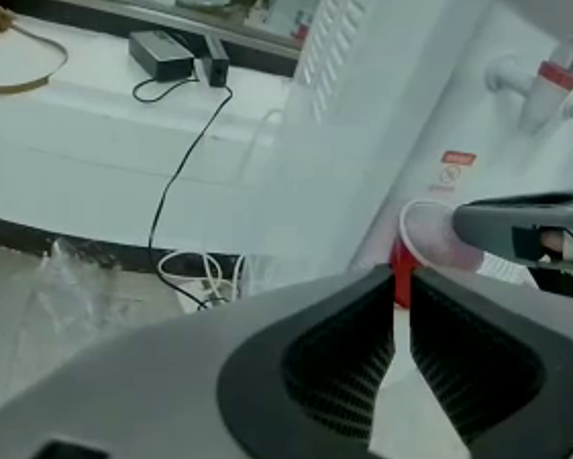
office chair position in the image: office chair not visible
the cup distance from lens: 232 mm
